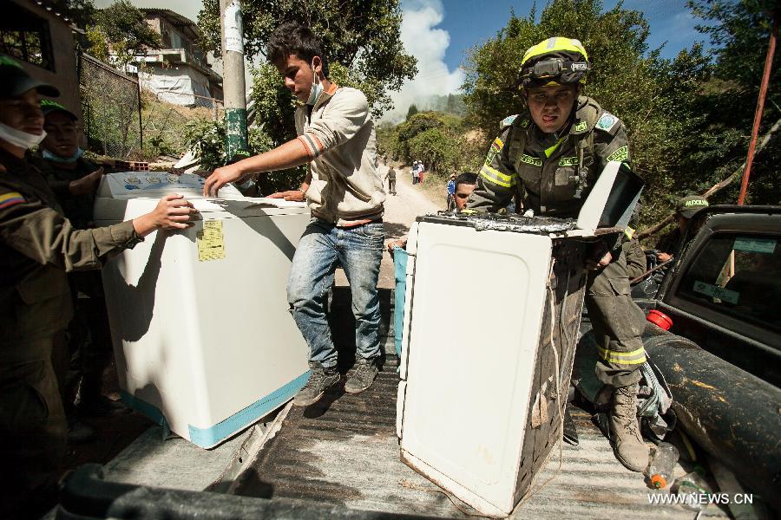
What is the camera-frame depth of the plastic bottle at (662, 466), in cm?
176.4
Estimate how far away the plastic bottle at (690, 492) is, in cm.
166.8
